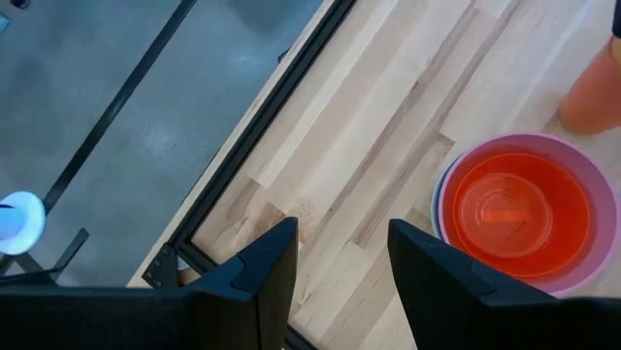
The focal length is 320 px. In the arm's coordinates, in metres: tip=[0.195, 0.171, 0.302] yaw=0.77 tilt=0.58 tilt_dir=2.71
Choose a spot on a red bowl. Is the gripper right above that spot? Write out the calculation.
Red bowl: pixel (520, 203)
Going straight down, the gripper lands at: (376, 236)
Offset right in the image ≈ 0.158 m
Offset up in the image ≈ 0.035 m
Image right, in the arm's axes = (cos(yaw), sin(yaw)) = (cos(0.77), sin(0.77)) = (0.718, 0.696)
Image up, in the arm's axes = (-sin(yaw), cos(yaw)) = (-0.696, 0.718)
Move = offset right × image right + offset up × image up = 0.158 × (0.718, 0.696) + 0.035 × (-0.696, 0.718) = (0.089, 0.135) m
New position = tip + move = (0.195, 0.171) + (0.089, 0.135) = (0.284, 0.306) m
Distance to move = √(0.089² + 0.135²) = 0.162 m
Lined up (within 0.02 m)? 0.162 ≥ 0.02, so no
